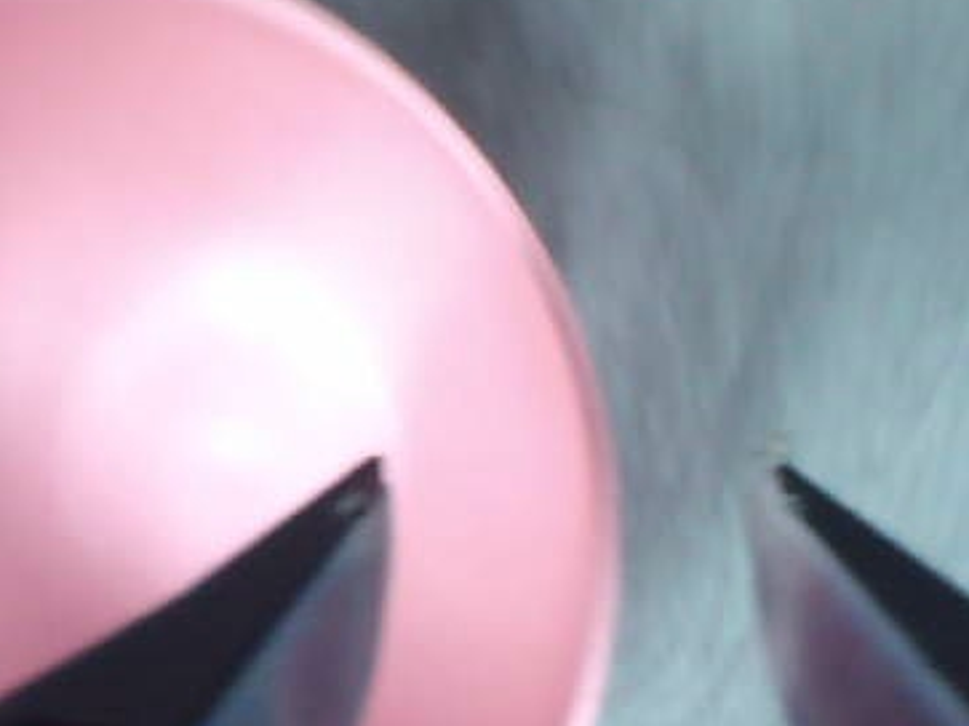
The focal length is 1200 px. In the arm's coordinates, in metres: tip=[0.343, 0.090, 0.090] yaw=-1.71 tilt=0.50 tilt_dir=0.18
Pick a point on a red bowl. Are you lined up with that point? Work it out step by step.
Red bowl: at (92, 246)
Spot straight below the gripper: (604, 471)
Error right in the image ≈ -0.097 m
Error up in the image ≈ 0.035 m
Image right, in the arm's axes = (cos(yaw), sin(yaw)) = (cos(-1.71), sin(-1.71)) = (-0.139, -0.990)
Image up, in the arm's axes = (-sin(yaw), cos(yaw)) = (0.990, -0.139)
Move = error right · image right + error up · image up = -0.097 · (-0.139, -0.990) + 0.035 · (0.990, -0.139) = (0.048, 0.091) m
Goal = tip + move = (0.343, 0.090) + (0.048, 0.091) = (0.391, 0.181) m
Distance to move = √(0.048² + 0.091²) = 0.103 m
Lined up (within 0.02 m)? 0.103 ≥ 0.02, so no
